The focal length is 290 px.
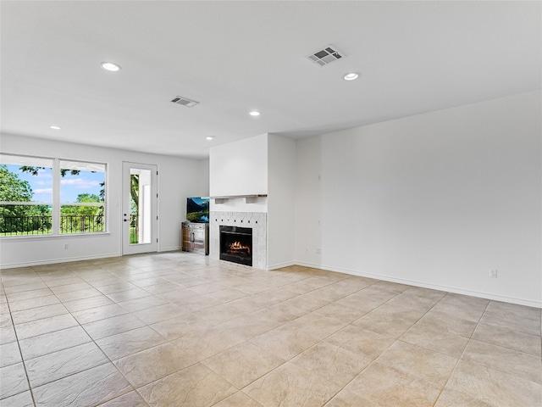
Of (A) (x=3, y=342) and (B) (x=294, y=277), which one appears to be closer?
(A) (x=3, y=342)

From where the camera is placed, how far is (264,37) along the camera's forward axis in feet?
8.27

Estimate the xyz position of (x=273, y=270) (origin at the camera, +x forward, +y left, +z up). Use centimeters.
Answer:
(580, -4, -135)

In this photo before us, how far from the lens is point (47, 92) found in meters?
3.74

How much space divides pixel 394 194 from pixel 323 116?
1810 millimetres

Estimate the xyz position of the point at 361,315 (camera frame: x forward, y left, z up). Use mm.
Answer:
(3434, -1074, -1326)

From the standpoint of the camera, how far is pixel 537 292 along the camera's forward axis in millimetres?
3742

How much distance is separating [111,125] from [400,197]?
5287 millimetres

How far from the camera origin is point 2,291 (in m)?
4.37

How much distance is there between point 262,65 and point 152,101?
189 cm

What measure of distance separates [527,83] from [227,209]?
554 cm

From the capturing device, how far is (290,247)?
6.34 metres

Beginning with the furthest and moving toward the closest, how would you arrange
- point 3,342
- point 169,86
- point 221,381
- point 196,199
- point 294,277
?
point 196,199 → point 294,277 → point 169,86 → point 3,342 → point 221,381

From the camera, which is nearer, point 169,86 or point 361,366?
point 361,366

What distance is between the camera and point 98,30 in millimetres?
2408

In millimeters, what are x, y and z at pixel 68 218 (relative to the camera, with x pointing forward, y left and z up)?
(6777, 4767, -348)

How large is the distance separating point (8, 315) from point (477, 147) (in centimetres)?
648

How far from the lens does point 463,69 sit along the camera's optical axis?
3.12 m

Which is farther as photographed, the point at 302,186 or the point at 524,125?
the point at 302,186

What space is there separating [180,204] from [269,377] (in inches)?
287

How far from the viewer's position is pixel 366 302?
3891 millimetres

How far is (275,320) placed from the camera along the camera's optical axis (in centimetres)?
328

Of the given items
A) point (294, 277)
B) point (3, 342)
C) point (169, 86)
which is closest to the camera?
point (3, 342)
